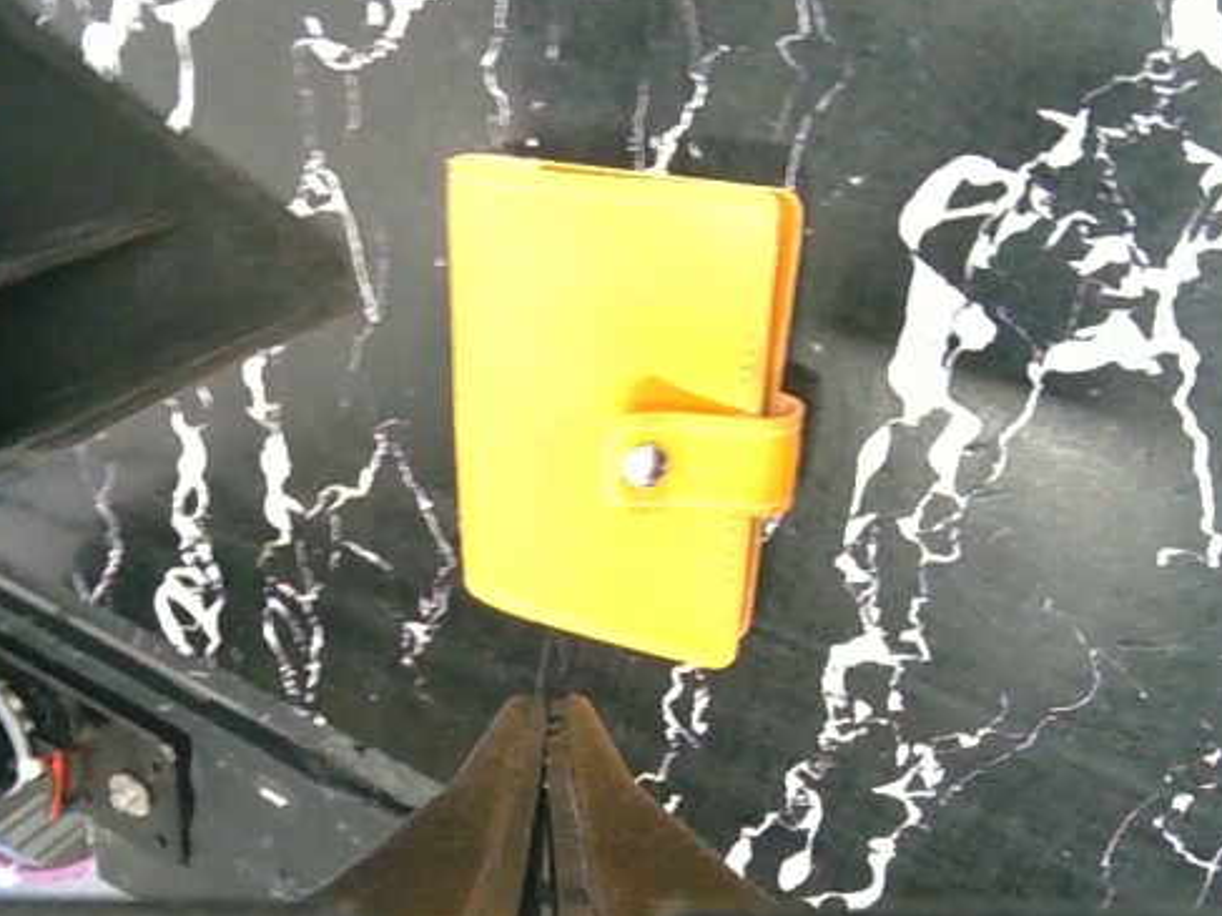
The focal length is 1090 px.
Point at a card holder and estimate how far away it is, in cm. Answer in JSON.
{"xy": [623, 272], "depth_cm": 21.6}
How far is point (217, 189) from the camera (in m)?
0.170
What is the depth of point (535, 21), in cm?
22.1
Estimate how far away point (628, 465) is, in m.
0.225
